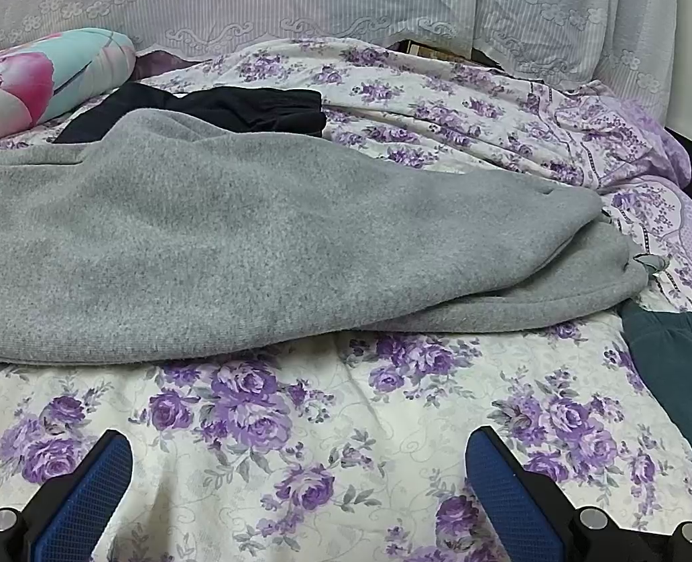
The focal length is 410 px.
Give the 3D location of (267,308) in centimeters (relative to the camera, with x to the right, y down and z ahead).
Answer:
(-3.5, 1.2, 18.4)

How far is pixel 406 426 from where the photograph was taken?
16.0cm

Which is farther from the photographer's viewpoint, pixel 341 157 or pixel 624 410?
pixel 341 157

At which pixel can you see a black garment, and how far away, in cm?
(232,112), 39.2 cm

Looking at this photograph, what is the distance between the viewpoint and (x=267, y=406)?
160 mm

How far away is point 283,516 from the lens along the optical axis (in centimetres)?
12.4

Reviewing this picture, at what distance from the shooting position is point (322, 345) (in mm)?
193

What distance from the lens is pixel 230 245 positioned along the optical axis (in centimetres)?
20.9

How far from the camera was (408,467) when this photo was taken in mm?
145

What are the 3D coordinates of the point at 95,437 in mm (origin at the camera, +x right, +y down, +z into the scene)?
(-100, 62, 135)

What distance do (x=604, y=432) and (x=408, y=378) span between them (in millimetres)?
108

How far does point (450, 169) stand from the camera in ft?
1.41

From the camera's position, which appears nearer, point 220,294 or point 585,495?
point 585,495

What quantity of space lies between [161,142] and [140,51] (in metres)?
0.57

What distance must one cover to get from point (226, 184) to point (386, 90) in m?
0.37

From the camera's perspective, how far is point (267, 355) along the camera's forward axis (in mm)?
182

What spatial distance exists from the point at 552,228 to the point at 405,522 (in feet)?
0.77

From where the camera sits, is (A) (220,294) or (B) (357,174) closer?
(A) (220,294)
